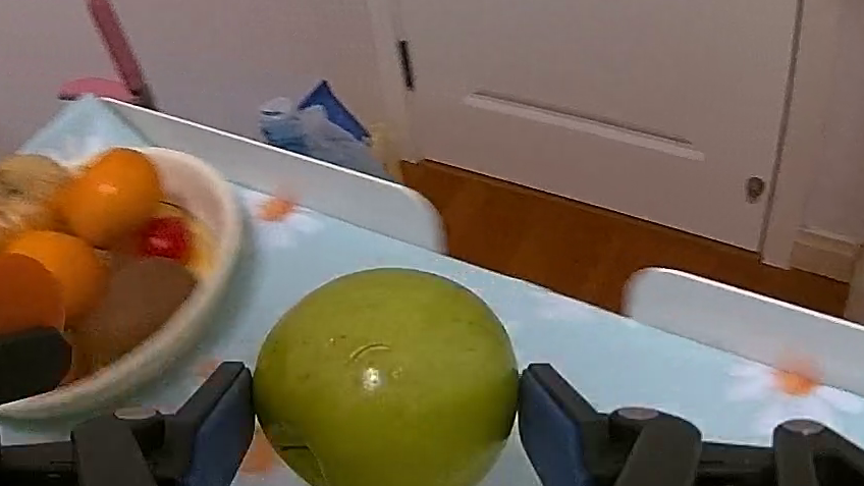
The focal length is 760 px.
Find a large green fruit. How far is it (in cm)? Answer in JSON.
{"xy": [389, 378], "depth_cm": 12.1}
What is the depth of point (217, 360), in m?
0.363
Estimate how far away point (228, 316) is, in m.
0.385
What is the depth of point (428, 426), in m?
0.120
